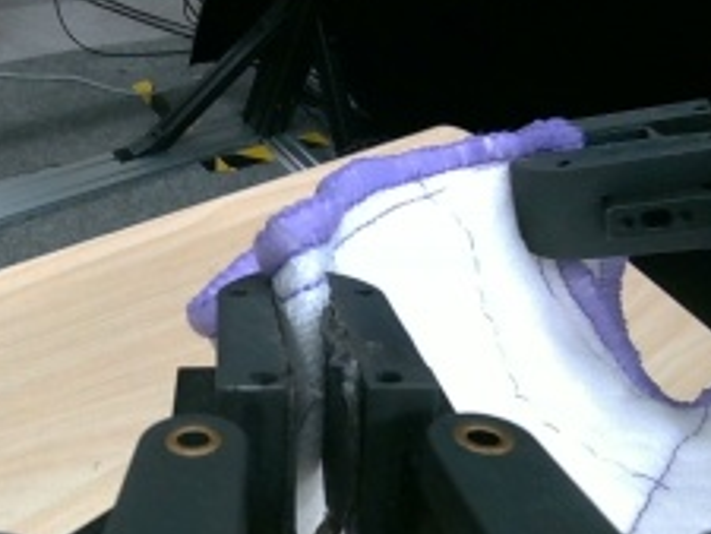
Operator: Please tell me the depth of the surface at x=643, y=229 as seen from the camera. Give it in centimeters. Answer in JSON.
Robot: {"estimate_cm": 15.4}
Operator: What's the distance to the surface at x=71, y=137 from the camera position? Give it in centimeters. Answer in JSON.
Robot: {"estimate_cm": 131.0}
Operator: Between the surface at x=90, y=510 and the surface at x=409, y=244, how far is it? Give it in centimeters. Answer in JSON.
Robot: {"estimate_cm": 20.0}
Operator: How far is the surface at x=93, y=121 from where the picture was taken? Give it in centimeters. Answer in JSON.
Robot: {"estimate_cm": 136.1}
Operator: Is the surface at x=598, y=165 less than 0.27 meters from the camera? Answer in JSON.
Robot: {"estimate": true}
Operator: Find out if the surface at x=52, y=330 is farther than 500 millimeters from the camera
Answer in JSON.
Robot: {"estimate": false}
